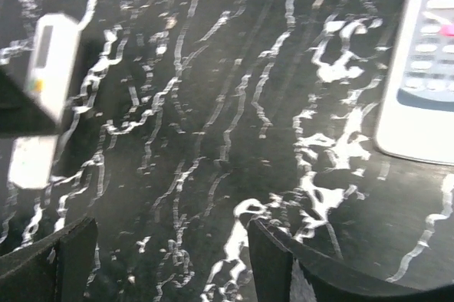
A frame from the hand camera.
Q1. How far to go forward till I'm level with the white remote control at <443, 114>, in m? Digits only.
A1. 0.058

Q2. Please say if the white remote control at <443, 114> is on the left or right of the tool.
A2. right

